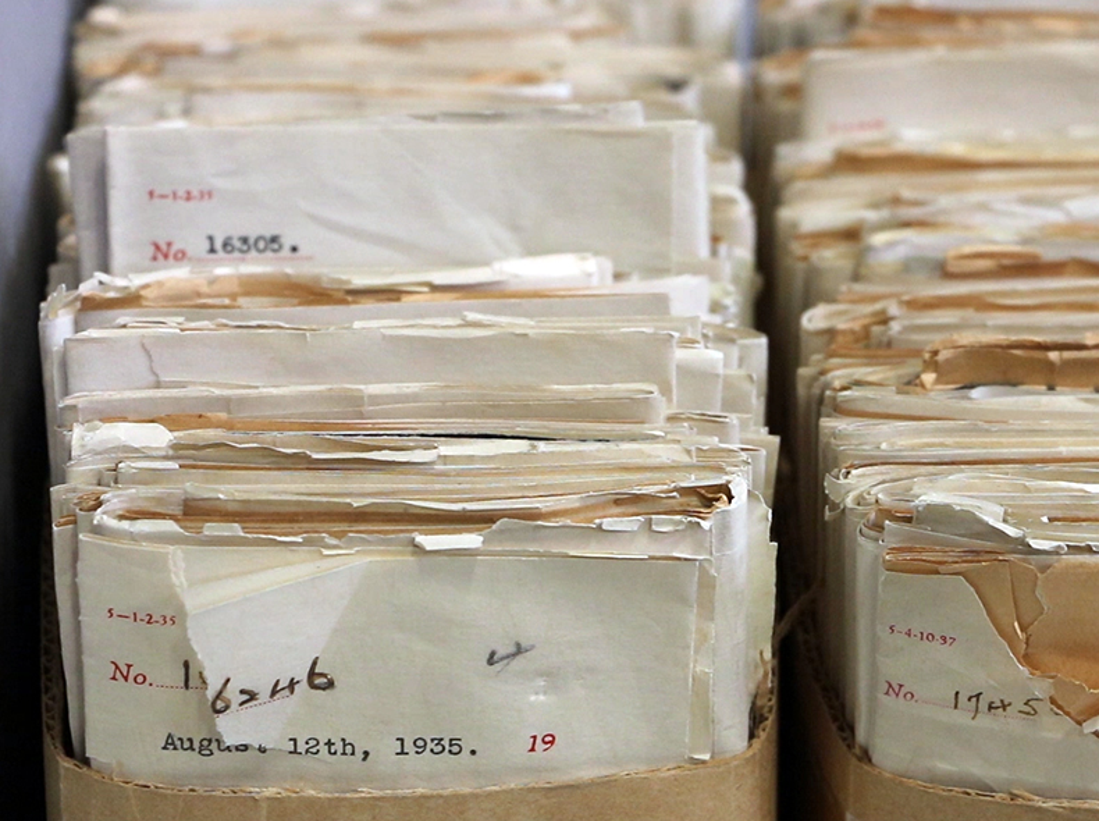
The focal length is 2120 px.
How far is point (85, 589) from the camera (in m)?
0.303
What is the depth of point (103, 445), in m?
0.316
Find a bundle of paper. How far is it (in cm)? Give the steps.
Pixel: (438, 568)
Opposite edges: (66, 612), (772, 596)
Span in the image = √((772 − 66)² + (612 − 596)²) = 706 px
Actual span ≈ 10.2 cm
Distance from the camera = focal length × actual span ÷ span in the image = 2120 × 10.2 ÷ 706 = 30.6 cm
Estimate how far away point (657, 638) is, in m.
0.306
